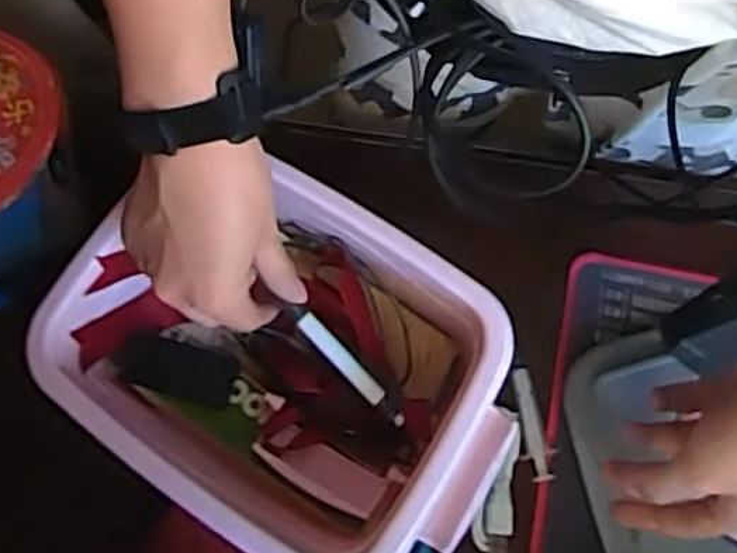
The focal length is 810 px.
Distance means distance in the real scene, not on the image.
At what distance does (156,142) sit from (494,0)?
181mm

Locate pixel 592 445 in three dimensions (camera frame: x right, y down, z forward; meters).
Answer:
(0.146, 0.103, 0.545)

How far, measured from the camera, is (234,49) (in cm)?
38.7

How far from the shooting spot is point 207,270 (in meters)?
0.415

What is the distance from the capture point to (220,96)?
37.9 centimetres

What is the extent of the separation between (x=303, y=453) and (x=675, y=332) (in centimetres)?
24.8

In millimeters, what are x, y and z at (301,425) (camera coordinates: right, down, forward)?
(-41, 89, 547)

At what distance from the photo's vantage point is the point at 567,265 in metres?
0.596

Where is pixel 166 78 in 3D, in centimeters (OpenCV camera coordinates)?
(-9.4, -9.4, 37.2)

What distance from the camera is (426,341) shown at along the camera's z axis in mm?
568

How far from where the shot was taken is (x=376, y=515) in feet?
1.710

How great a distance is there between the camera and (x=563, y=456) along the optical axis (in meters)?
0.559

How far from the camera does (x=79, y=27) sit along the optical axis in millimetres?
1010

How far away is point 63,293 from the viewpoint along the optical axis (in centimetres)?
48.8
